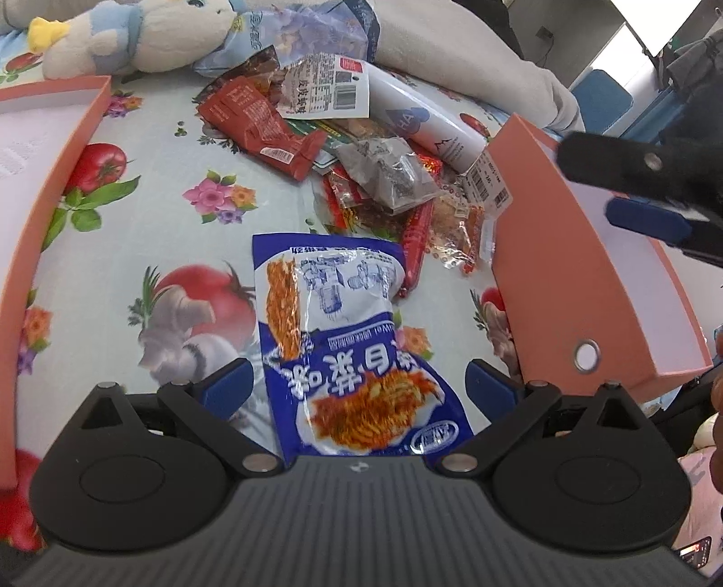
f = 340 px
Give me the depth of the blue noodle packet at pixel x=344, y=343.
20 centimeters

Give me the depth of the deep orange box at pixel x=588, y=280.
21 centimeters

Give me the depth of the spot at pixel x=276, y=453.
16 centimeters

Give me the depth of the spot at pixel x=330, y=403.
18 centimeters

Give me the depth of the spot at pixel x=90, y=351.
14 centimeters

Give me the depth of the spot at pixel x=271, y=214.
25 centimeters

